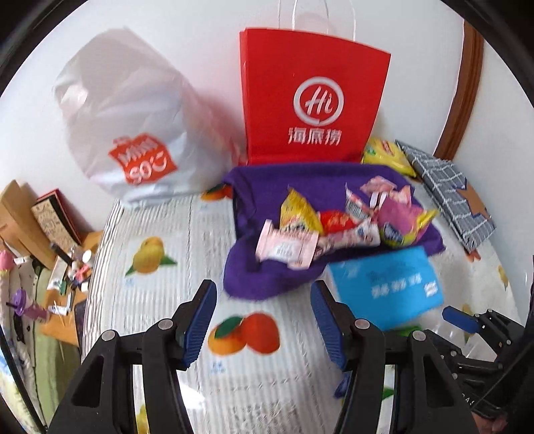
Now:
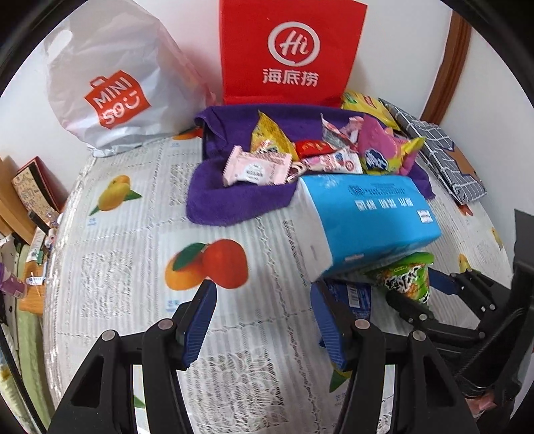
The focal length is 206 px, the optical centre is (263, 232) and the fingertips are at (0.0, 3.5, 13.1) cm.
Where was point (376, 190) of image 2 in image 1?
[390, 273]
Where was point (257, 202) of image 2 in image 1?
[287, 280]
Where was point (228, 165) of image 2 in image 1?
[260, 241]
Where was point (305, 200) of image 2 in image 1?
[330, 286]
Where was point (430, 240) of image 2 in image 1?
[432, 307]
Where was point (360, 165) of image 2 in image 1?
[378, 236]
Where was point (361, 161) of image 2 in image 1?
[380, 231]
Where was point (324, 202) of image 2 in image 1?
[346, 292]
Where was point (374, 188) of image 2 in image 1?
[388, 271]
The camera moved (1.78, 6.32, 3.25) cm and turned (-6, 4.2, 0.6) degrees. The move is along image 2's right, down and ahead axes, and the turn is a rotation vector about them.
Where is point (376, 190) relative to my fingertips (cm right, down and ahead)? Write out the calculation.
Match in image 1: (390, 273)
Lens distortion: too large to triangulate
Estimated depth ≈ 17.5 cm
Right of the camera ≈ 11.0 cm
Down from the camera ≈ -4.0 cm
Offset = (right, down, depth) − fingertips = (11.0, -4.0, 17.5) − (0.0, 3.5, 13.1) = (11.0, -7.5, 4.4) cm
Between the fingers? no
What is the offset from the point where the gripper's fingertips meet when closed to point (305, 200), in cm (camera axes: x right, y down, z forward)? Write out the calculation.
Match in image 1: (330, 286)
Lens distortion: too large to triangulate
Estimated depth ≈ 17.9 cm
Right of the camera = (x − centre x) × depth ÷ focal length = (305 − 263) × 17.9 ÷ 206 = 3.6 cm
Down from the camera = (y − centre y) × depth ÷ focal length = (200 − 232) × 17.9 ÷ 206 = -2.8 cm
Offset = (right, down, depth) − fingertips = (3.6, -2.8, 17.9) − (0.0, 3.5, 13.1) = (3.6, -6.3, 4.8) cm
Between the fingers? no
